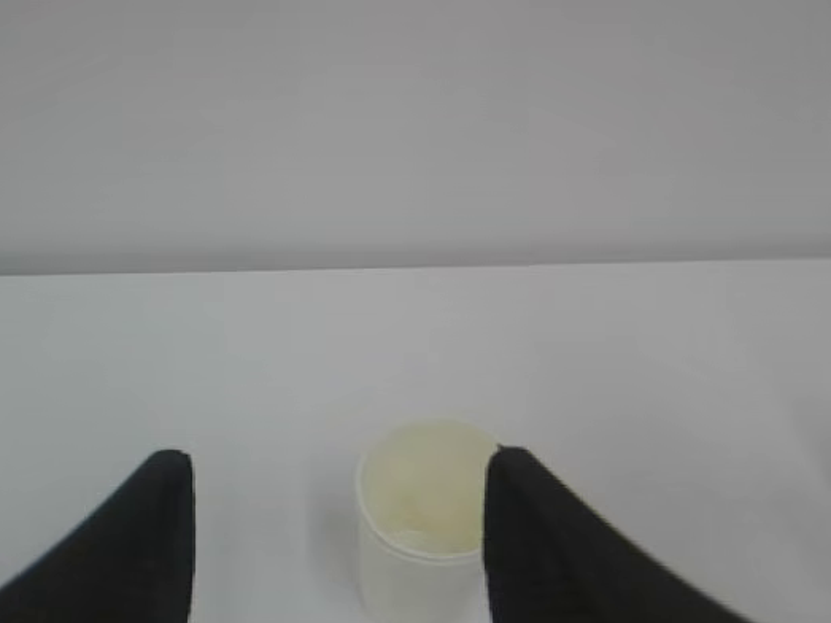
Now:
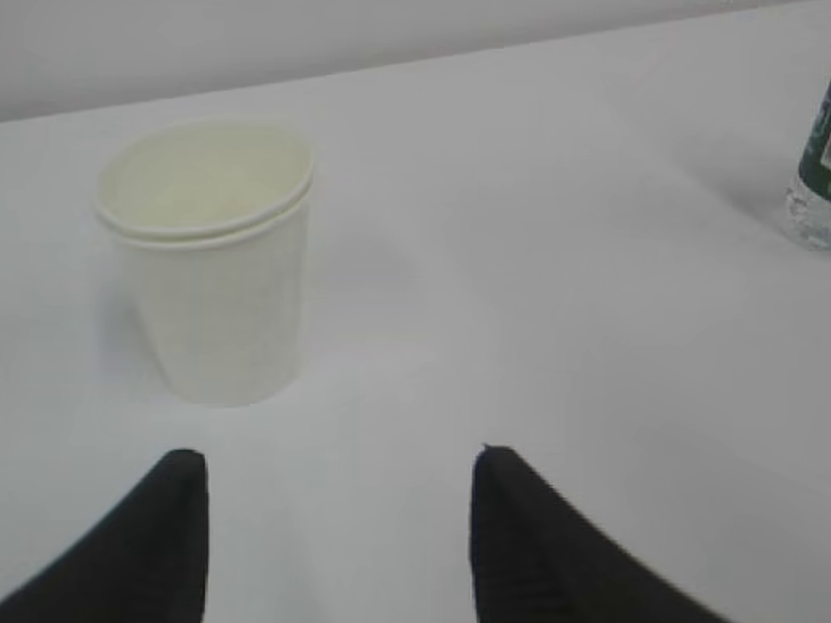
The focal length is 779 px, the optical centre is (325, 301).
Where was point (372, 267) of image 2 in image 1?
hidden
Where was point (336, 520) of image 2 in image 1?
out of view
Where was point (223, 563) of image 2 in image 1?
out of view
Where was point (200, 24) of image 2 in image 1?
[402, 215]
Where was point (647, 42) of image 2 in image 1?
[798, 289]
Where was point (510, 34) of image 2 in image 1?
[671, 250]
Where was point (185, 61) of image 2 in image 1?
[381, 239]
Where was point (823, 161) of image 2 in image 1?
out of view
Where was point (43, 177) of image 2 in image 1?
[261, 348]
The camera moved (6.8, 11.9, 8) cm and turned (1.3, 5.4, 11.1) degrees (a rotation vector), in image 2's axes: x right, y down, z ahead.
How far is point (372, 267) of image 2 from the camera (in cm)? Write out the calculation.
Match in image 1: hidden, so can't triangulate
Estimated depth: about 34.5 cm
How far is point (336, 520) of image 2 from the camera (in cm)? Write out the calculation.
Match in image 1: out of view, so can't triangulate
Estimated depth: about 24.4 cm
